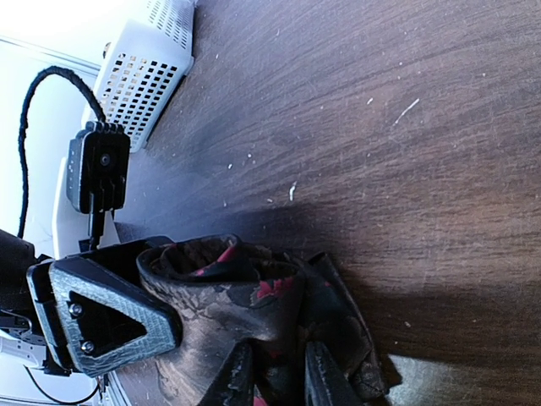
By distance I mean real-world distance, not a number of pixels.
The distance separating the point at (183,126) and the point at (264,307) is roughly 25.5 centimeters.
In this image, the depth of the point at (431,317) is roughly 7.4 centimeters.
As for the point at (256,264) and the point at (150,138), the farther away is the point at (150,138).
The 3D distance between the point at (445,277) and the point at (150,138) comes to 43.0 centimeters.
